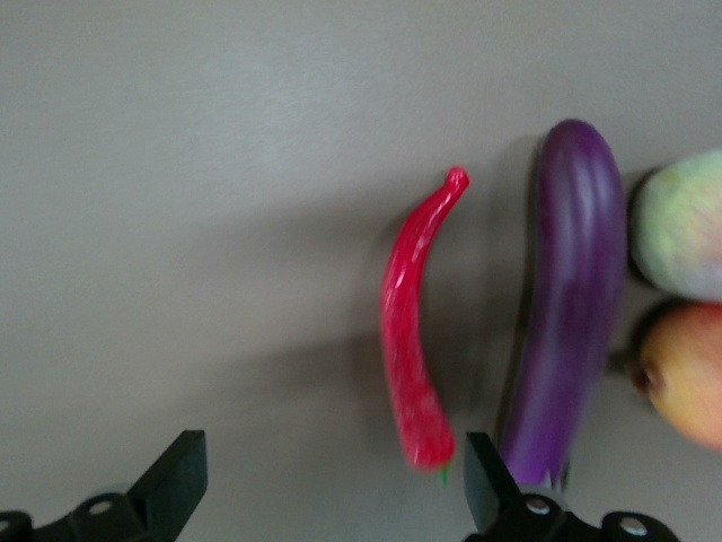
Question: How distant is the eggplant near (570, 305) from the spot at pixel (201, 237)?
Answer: ~18.5 centimetres

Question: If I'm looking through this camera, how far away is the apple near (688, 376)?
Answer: The camera is 20.8 centimetres from the apple near (688, 376).

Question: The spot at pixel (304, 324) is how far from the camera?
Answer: It's roughly 23.7 centimetres from the lens.

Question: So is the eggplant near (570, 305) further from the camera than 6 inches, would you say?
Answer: yep

